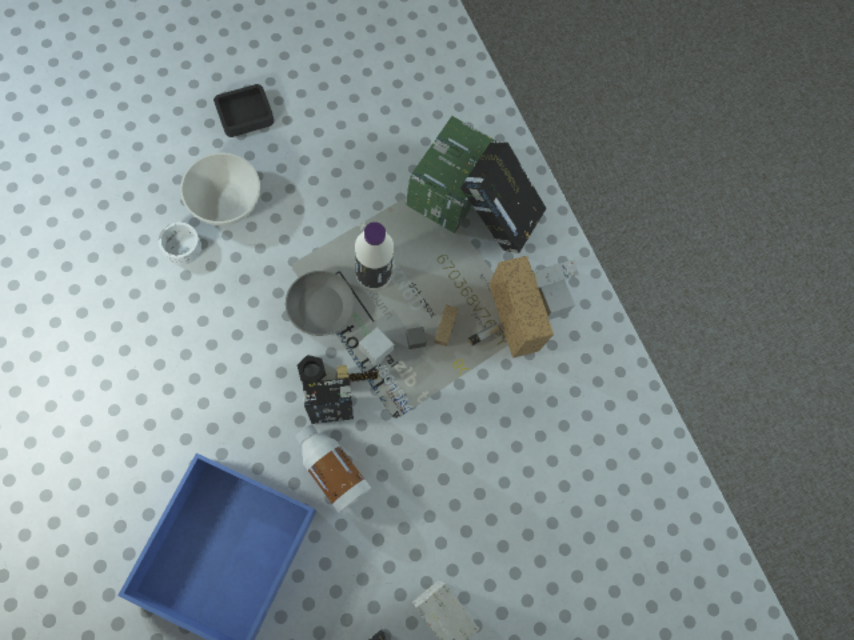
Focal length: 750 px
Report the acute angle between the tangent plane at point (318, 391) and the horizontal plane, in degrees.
about 0°
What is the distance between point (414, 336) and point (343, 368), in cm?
about 11.8 centimeters
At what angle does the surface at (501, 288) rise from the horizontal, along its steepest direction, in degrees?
about 89°
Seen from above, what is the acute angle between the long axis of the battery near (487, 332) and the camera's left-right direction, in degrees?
about 30°
